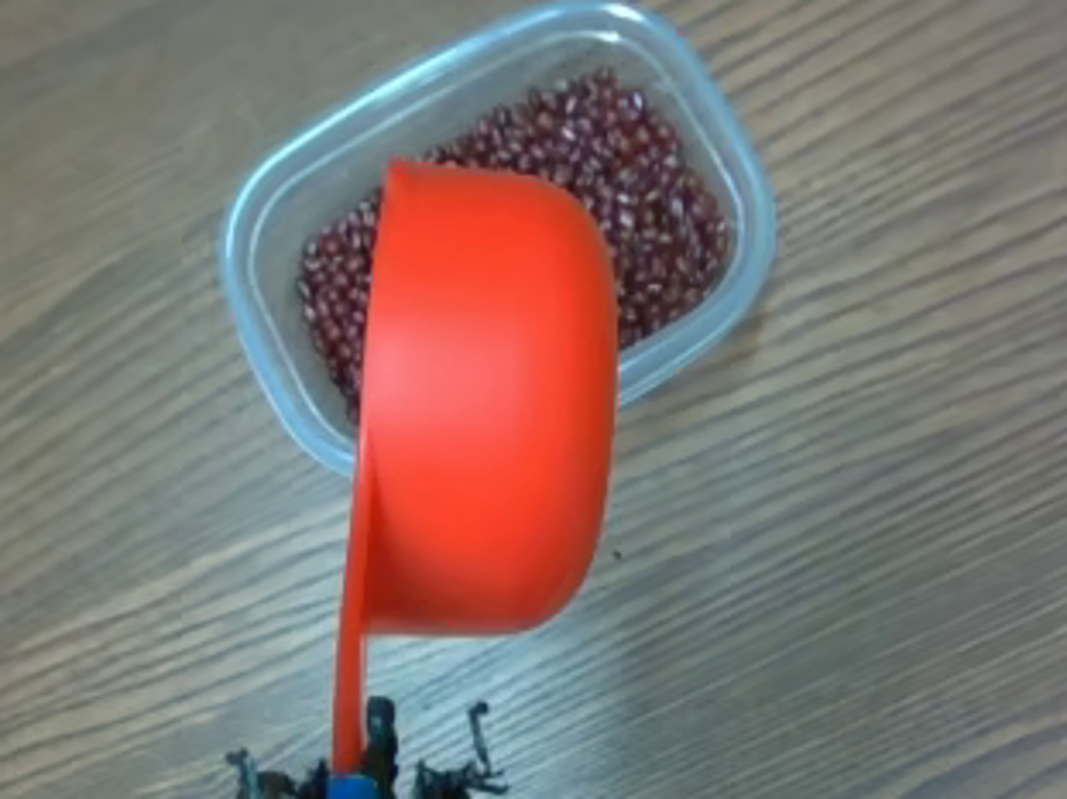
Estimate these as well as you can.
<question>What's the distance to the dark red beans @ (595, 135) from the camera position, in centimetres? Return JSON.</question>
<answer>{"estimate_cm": 35.6}</answer>
